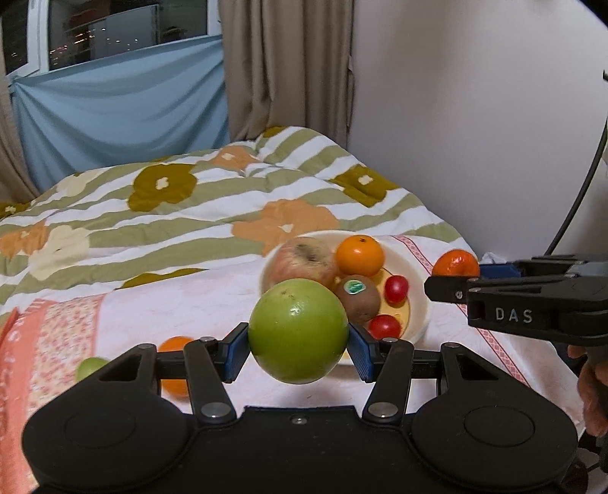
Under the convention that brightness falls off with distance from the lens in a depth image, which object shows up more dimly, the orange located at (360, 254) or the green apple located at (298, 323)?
The orange
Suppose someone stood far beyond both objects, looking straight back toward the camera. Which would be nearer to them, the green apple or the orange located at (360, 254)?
The orange
